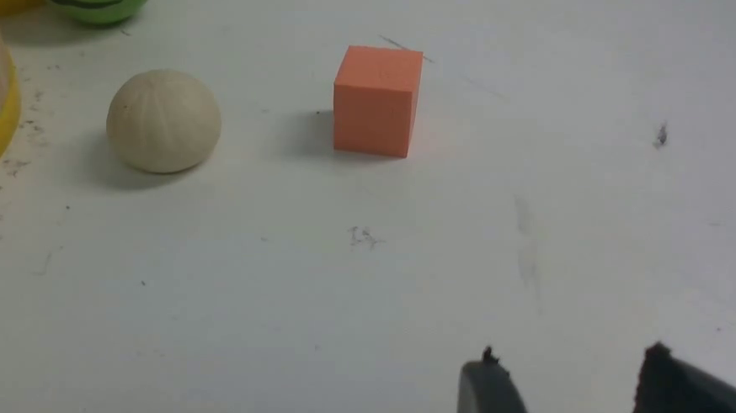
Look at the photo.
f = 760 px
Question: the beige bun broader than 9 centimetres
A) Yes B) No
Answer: B

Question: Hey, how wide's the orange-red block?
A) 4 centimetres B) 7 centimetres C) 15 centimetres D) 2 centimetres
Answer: A

